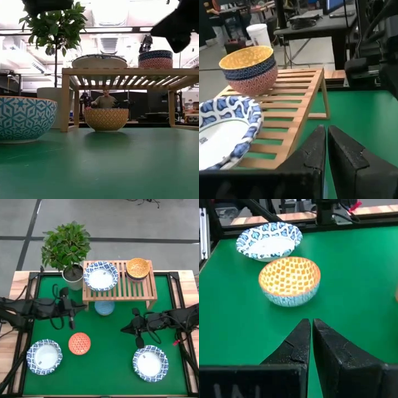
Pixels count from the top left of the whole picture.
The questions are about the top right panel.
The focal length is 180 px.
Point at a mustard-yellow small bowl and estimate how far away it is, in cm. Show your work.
Pixel: (248, 68)
Opposite edges: (226, 80), (276, 63)
Size in pixels = √((276 - 226)² + (80 - 63)²) = 53 px
Physical size ≈ 10.9 cm
Depth = focal length × physical size / size in pixels = 180 × 10.9 / 53 = 37.0 cm
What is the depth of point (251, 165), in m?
0.251
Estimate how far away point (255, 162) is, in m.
0.255
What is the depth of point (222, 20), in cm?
460.3
